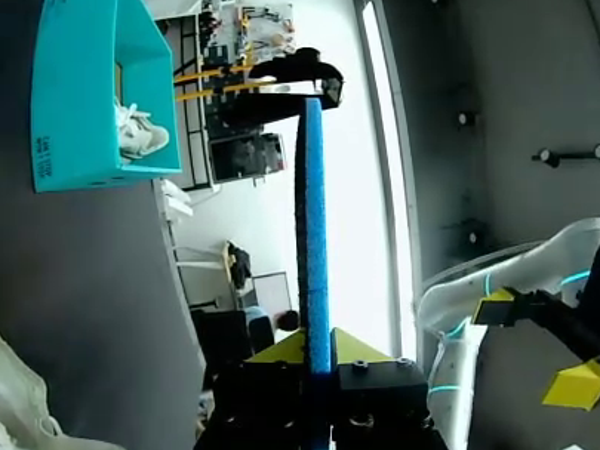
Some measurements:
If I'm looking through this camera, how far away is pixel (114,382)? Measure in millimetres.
401 mm or so.
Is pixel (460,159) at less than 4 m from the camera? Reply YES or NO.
YES
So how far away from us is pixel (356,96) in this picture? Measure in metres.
I'd estimate 3.230 m.
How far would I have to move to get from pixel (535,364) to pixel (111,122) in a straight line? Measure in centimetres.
Best guess: 345.7 cm.
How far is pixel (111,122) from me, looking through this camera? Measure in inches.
The depth is 11.9 in.
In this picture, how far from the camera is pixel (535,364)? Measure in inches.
85.8 in, roughly.
